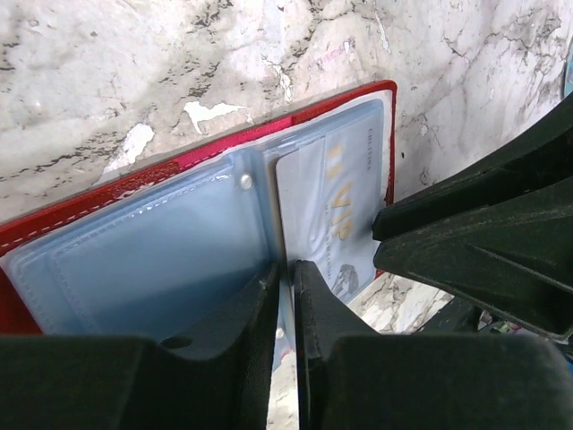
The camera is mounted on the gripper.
Find the depth of pixel column 332, row 279. 17.3 cm
Find the depth of pixel column 173, row 347. 7.1 cm
Find the depth of pixel column 192, row 92. 11.2 cm
Find the depth of pixel column 244, row 47. 11.9 cm
